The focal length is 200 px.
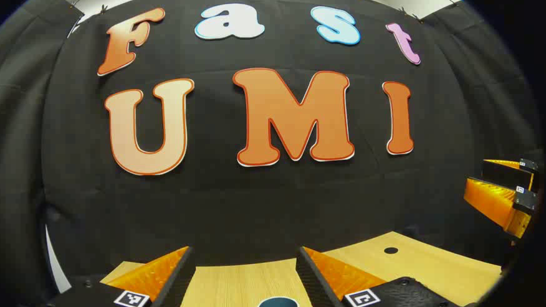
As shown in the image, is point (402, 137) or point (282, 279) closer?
point (282, 279)

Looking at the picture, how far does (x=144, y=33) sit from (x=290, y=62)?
653mm

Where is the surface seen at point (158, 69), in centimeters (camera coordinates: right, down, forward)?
(-41.0, -36.7, 59.3)

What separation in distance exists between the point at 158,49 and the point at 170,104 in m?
0.305

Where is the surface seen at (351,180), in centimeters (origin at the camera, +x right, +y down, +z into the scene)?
(28.9, 11.0, 68.6)

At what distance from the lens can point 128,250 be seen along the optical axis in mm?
536

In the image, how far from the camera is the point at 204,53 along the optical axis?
2.047 ft

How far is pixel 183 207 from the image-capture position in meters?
0.586

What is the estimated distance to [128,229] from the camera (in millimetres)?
542

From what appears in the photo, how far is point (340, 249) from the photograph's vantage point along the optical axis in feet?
2.243

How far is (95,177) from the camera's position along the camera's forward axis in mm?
525

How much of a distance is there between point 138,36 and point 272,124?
749 millimetres

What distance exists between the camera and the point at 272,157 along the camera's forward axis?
639mm

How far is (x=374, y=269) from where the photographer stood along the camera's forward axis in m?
0.503

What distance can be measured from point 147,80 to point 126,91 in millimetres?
96

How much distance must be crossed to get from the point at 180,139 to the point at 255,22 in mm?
625

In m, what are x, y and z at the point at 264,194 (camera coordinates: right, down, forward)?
(-0.026, 0.151, 0.632)

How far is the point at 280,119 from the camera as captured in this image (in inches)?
25.57

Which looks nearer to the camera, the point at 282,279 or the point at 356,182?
the point at 282,279

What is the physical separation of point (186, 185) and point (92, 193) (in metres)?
0.419
